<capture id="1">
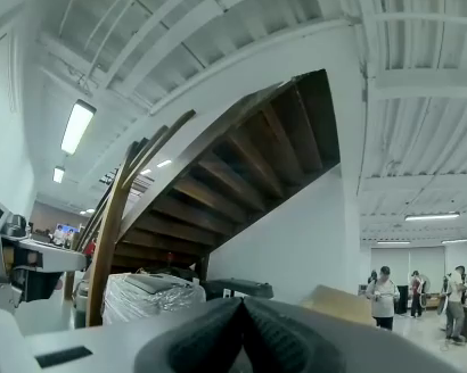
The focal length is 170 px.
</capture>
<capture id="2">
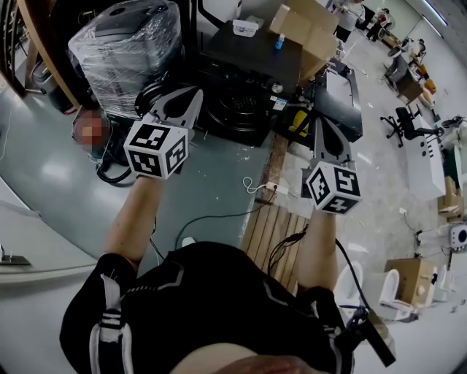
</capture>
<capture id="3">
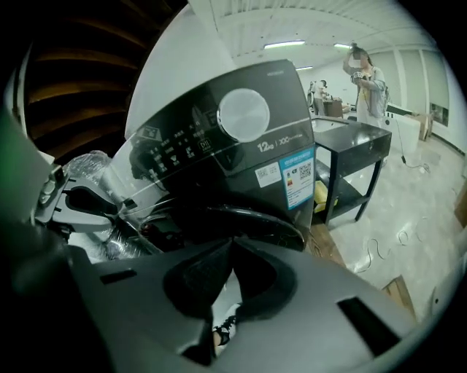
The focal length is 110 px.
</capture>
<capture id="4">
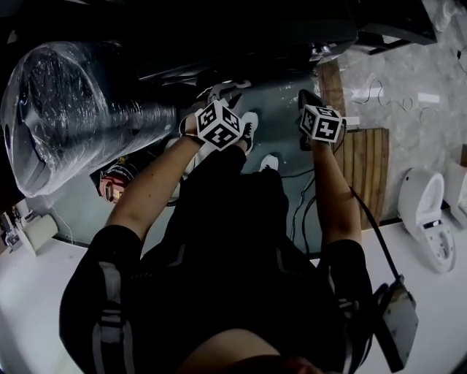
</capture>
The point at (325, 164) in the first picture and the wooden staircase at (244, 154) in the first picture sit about 111 cm from each other.
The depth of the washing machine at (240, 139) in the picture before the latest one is 13 cm.
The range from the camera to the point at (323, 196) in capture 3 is 66 cm.
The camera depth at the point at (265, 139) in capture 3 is 14 cm.
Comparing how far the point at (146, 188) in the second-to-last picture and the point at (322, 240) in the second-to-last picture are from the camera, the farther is the point at (322, 240) in the second-to-last picture.
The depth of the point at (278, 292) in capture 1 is 162 cm.
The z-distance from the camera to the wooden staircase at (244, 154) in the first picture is 130 cm.
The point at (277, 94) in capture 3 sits 12 cm from the camera.
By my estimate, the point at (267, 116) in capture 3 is 12 cm from the camera.
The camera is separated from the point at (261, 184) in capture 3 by 18 cm.
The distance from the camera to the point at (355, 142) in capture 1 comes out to 129 cm.
